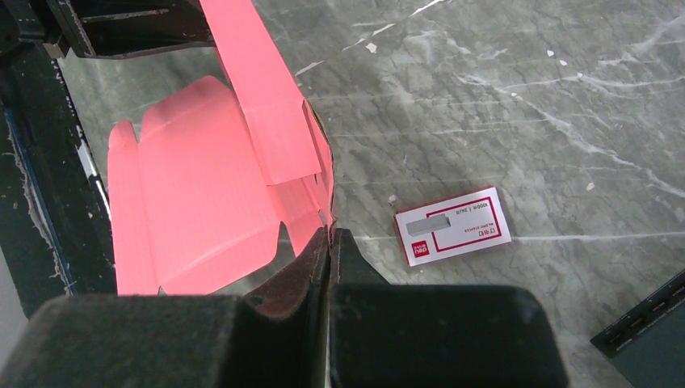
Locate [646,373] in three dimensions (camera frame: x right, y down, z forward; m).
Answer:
(0.173, 0.105, 0.202)

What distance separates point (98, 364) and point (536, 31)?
0.931 feet

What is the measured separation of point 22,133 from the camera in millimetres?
313

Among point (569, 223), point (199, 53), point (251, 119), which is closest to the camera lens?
point (251, 119)

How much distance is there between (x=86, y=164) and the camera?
0.30 m

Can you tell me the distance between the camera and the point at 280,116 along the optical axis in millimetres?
127

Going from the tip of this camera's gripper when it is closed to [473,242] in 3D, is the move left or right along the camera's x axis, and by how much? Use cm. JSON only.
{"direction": "right", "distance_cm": 8.8}

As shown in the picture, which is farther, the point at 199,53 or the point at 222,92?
the point at 199,53

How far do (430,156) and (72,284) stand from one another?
1.057 ft

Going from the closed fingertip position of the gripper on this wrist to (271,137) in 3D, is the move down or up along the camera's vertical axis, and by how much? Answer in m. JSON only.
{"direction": "up", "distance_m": 0.038}

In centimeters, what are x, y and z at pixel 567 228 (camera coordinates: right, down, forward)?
(14.7, 2.4, 23.3)

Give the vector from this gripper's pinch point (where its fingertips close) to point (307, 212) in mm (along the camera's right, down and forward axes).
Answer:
(-17, -8, 43)

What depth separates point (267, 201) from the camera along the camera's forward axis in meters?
0.20

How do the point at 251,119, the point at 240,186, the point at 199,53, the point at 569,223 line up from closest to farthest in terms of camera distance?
the point at 251,119, the point at 240,186, the point at 569,223, the point at 199,53

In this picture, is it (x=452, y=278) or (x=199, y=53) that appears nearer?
(x=452, y=278)

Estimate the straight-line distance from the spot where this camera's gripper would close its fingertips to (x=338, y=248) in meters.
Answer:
0.03

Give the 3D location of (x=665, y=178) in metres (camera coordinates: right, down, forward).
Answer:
(0.203, -0.009, 0.222)

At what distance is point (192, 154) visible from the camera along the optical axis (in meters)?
0.23

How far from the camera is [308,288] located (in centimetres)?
8.2

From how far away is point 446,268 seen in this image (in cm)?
24.8

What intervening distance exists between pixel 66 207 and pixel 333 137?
0.25 meters

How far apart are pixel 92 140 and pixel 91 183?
0.04m

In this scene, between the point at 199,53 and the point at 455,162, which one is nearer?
the point at 455,162

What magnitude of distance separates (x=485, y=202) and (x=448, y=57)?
4.14 inches

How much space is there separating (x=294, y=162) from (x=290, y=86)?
0.102 ft

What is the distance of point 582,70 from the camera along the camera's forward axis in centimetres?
23.1

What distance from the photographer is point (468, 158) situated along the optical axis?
0.24 metres
